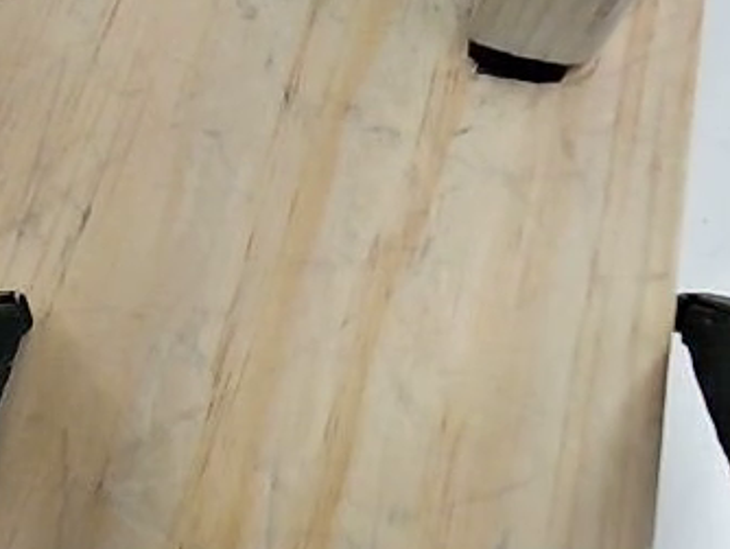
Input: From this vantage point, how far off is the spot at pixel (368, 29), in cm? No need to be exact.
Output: It's 11 centimeters away.
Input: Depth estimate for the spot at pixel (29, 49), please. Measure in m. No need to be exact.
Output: The spot at pixel (29, 49) sits about 0.11 meters away.
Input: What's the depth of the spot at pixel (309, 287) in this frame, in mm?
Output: It's 95 millimeters away.
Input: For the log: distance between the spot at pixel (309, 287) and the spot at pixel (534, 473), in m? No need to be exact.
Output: approx 0.04 meters
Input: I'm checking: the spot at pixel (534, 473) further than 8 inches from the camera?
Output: Nope
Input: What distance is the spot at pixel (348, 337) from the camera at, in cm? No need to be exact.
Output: It's about 9 centimeters away.
